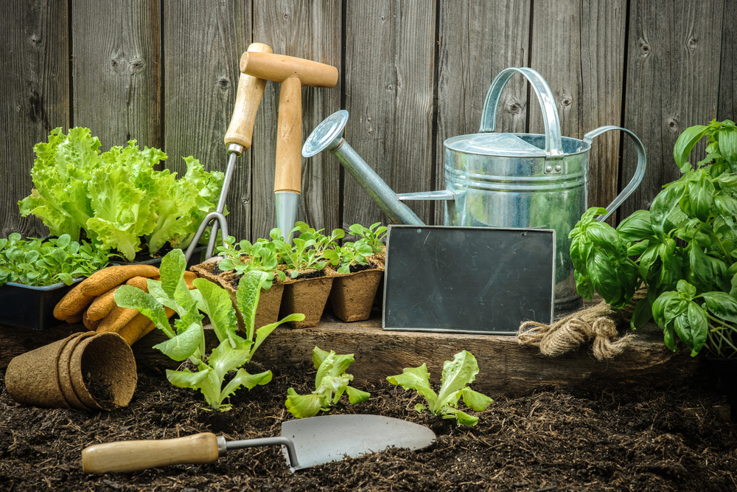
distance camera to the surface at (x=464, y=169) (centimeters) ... 86
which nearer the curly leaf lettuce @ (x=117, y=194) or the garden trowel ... garden trowel
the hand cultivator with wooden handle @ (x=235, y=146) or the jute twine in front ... jute twine
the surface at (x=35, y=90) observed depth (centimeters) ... 101
